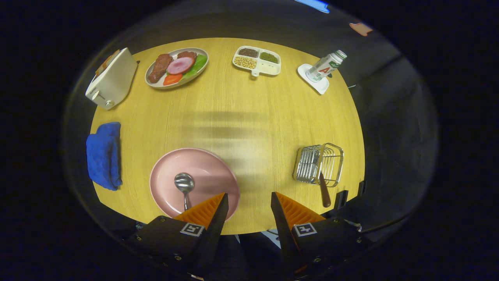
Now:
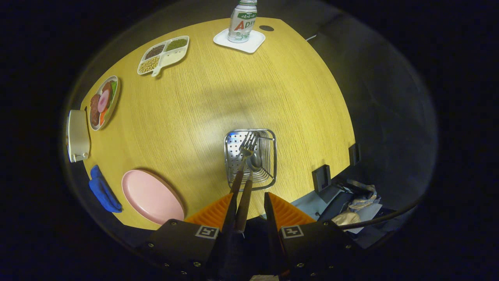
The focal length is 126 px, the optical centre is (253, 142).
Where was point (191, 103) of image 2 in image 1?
[279, 115]
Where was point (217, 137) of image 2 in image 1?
[292, 149]
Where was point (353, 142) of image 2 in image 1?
[362, 179]
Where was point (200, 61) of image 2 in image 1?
[288, 85]
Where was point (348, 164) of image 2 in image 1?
[356, 194]
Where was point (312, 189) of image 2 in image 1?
[332, 206]
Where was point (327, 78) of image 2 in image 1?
[357, 127]
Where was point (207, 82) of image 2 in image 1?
[293, 104]
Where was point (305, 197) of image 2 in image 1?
hidden
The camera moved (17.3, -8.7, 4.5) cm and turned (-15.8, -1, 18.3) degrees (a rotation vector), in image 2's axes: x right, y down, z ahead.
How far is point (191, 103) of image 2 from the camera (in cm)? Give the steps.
Same point in image 1: (279, 115)
Lens distortion: too large to triangulate
Depth by eye ≈ 24.6 cm
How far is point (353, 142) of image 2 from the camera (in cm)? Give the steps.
Same point in image 1: (362, 179)
Lens distortion: too large to triangulate
Depth by eye ≈ 36.2 cm
